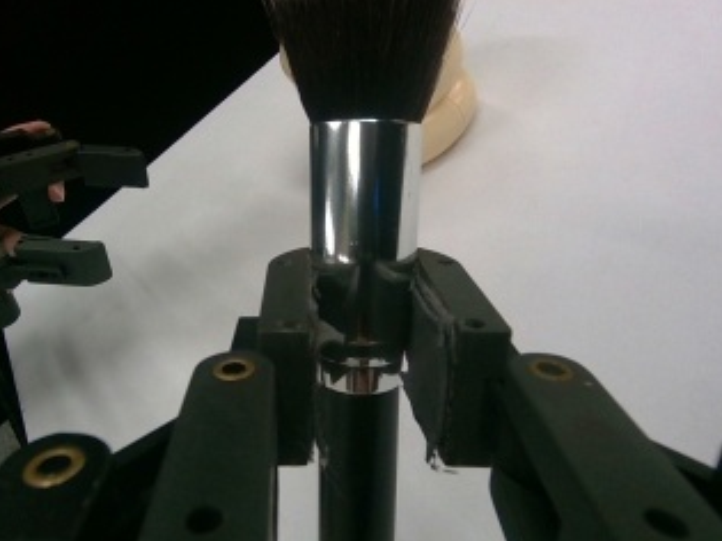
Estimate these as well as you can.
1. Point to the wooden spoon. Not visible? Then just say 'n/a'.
n/a
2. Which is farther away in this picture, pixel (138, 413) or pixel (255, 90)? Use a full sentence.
Of pixel (138, 413) and pixel (255, 90), the one farther from the camera is pixel (255, 90).
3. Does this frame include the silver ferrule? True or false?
true
